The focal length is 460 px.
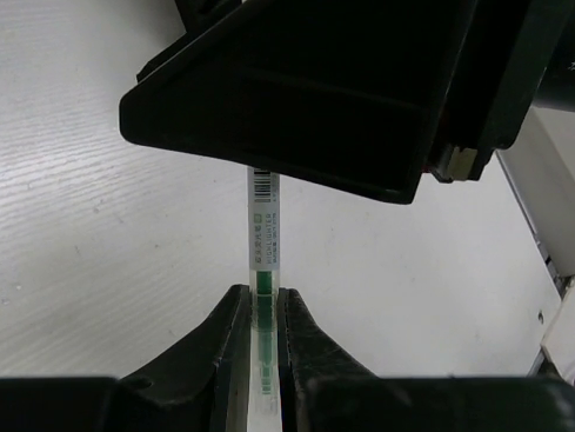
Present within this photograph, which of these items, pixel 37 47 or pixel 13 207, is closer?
pixel 13 207

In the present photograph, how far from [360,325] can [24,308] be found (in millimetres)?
236

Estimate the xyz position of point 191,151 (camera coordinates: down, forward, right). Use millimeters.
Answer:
(-18, 128, -27)

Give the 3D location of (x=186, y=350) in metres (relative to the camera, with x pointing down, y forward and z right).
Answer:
(0.027, 0.091, -0.020)

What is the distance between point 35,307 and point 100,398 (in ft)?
0.72

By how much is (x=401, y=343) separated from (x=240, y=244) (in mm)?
172

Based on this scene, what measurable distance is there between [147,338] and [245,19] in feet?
0.62

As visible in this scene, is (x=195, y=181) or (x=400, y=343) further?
(x=400, y=343)

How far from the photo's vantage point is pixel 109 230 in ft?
0.84

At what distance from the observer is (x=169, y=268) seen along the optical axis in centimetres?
27.0

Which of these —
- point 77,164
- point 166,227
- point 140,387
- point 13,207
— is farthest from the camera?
point 166,227

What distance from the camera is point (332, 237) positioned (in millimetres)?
366

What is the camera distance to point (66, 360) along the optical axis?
221mm

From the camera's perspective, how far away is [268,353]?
0.464ft

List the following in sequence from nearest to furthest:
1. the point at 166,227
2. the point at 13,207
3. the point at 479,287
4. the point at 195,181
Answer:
1. the point at 13,207
2. the point at 166,227
3. the point at 195,181
4. the point at 479,287

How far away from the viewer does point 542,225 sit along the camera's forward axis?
67.3 cm

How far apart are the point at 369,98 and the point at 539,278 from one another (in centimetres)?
57.4

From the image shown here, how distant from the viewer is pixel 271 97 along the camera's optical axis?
0.12m

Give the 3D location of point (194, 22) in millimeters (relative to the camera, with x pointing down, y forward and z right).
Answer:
(-130, 319, -63)

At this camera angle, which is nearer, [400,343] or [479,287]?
[400,343]

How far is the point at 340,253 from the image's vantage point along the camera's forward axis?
1.201ft

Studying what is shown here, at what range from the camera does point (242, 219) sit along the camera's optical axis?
12.41 inches

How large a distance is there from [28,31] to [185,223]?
0.448ft
